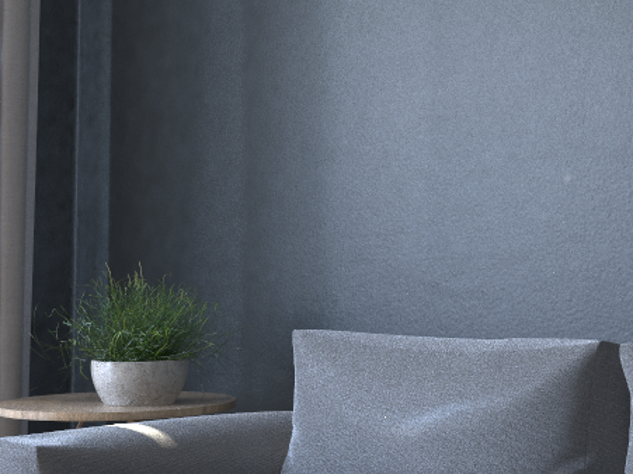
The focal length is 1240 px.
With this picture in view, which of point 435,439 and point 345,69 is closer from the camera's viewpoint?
point 435,439

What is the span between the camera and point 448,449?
2379 millimetres

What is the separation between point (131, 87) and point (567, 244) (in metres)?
1.74

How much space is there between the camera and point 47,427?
4.04 metres

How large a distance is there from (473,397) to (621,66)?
774 millimetres

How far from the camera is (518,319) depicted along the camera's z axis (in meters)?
2.76

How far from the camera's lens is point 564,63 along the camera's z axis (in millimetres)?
2681

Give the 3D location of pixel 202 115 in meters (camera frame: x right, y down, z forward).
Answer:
(-0.33, -0.35, 3.64)

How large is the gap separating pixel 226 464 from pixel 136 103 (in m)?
1.49

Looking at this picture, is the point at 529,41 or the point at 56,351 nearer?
the point at 529,41

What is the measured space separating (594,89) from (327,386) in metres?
0.85

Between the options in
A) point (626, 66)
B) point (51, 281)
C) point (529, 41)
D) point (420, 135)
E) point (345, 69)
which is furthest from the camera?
point (51, 281)

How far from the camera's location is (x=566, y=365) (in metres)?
2.26

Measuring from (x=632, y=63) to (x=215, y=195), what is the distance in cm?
142

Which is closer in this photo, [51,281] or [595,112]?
[595,112]

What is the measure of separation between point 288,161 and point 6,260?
3.08 ft

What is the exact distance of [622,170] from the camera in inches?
101

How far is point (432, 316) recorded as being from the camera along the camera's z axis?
2.95m

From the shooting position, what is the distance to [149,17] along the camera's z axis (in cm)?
385

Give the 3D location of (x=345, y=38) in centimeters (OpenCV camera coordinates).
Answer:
(8, -51, 320)

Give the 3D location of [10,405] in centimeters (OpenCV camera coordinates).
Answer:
(-74, 41, 314)

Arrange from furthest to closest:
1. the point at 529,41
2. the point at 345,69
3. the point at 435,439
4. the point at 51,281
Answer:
1. the point at 51,281
2. the point at 345,69
3. the point at 529,41
4. the point at 435,439

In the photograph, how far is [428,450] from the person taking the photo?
241cm
